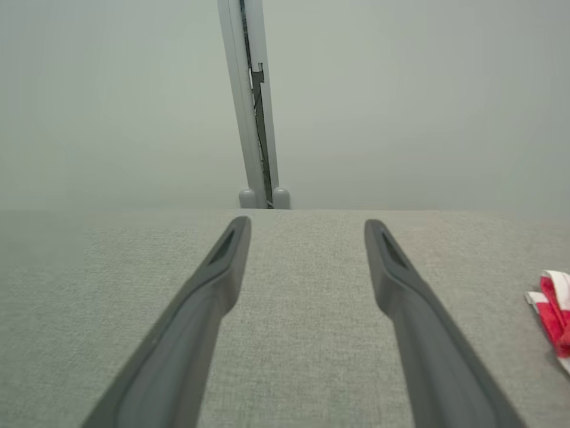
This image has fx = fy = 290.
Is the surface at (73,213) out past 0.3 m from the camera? Yes.
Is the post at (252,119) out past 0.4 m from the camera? Yes.
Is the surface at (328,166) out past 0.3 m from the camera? Yes.
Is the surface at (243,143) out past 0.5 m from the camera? Yes.
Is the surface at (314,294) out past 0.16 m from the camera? Yes.
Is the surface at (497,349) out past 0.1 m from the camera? Yes.
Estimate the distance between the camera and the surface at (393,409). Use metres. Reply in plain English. The depth of the surface at (393,409) is 0.160 m.
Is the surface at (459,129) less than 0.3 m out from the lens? No.
